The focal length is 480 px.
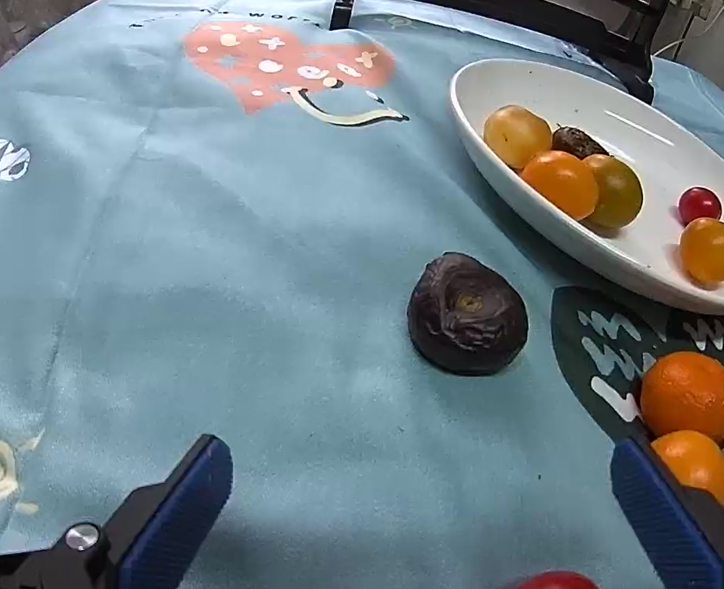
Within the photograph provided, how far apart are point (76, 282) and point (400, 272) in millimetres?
135

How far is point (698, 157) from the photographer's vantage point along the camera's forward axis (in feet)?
1.028

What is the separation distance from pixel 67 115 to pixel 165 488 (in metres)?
0.241

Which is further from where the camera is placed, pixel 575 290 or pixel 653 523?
pixel 575 290

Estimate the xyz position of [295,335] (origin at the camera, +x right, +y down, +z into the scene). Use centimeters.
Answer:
(-2.4, 1.5, 17.1)

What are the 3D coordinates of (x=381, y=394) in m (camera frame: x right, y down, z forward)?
(0.006, 0.034, 0.162)

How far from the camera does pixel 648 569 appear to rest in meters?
0.126

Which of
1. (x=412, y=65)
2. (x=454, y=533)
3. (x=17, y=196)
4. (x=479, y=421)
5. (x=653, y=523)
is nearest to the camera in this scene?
(x=653, y=523)

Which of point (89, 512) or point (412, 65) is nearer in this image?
point (89, 512)

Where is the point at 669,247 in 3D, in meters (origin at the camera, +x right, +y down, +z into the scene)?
(0.184, -0.029, 0.245)

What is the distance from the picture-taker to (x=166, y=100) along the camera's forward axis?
252 millimetres

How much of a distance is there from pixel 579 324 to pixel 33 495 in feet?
0.715

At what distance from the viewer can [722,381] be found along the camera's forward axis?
0.148 m

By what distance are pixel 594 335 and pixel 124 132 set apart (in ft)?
0.843

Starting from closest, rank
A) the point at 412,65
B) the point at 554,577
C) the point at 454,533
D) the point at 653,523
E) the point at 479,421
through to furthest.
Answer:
the point at 653,523 < the point at 554,577 < the point at 454,533 < the point at 479,421 < the point at 412,65

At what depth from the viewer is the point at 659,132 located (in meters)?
0.331

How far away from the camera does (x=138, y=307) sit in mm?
166

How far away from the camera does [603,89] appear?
34.2 cm

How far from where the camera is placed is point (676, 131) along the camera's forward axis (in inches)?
12.79

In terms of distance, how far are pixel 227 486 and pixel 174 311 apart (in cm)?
7.8

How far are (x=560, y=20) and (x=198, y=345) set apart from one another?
0.516 m

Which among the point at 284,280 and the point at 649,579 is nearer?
the point at 649,579

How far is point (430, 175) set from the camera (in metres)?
0.241
